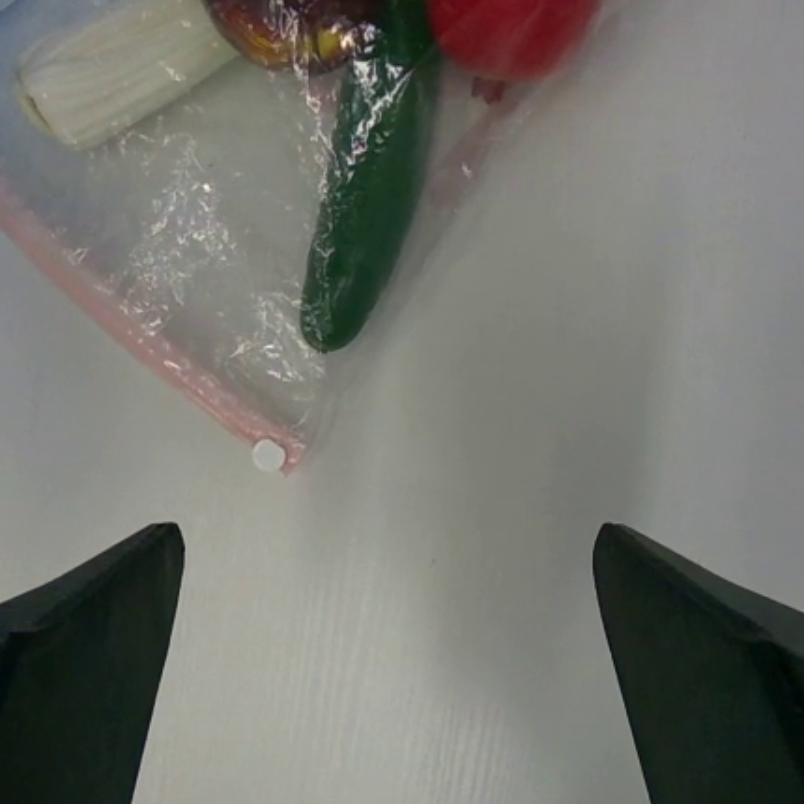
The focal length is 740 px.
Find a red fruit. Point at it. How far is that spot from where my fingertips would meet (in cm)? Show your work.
Where the fingertips would meet: at (385, 543), depth ≈ 14.9 cm
Red fruit: at (505, 36), depth ≈ 29.3 cm
Forward = object depth − fingertip depth = 29.3 − 14.9 = 14.4 cm
Right of the fingertips ≈ 4.7 cm
Down from the fingertips ≈ -18.5 cm
Total distance = √(forward² + right² + down²) = √(14.4² + 4.7² + (-18.5)²) = 23.9 cm
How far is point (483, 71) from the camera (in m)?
0.317
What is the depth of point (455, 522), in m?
0.343
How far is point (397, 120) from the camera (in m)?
0.308
